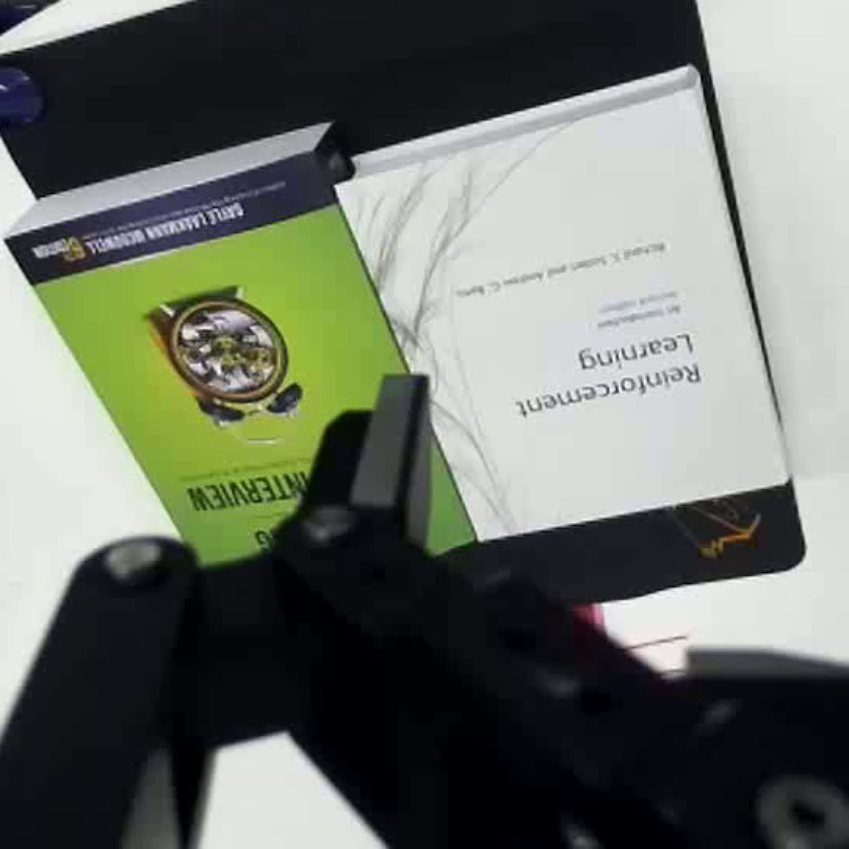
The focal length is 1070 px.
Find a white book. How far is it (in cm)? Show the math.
Position in the image: (541, 220)
Endpoints: (407, 357), (743, 273)
Span in the image = sqrt((743 - 407)**2 + (357 - 273)**2) = 346 px
Actual span ~ 18.1 cm
Depth = focal length * actual span / span in the image = 1070 * 18.1 / 346 = 56.0 cm
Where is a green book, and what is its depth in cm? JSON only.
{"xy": [191, 263], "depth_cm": 55.0}
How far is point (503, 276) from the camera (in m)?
0.549
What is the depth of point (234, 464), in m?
0.608
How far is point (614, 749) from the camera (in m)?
0.079
